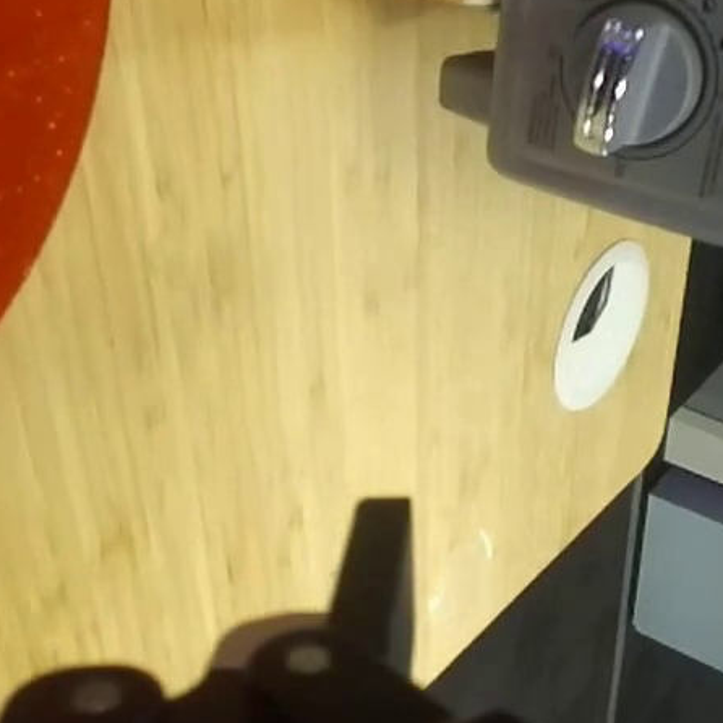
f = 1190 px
Operator: To push the top knob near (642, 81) off the nearer of the photo's left and right edges, which side of it do I poke, left or right?
Robot: left
Operator: If the image were mistakenly rotated a full 360 degrees, which side of centre would the top knob land on, right or left?
Robot: right
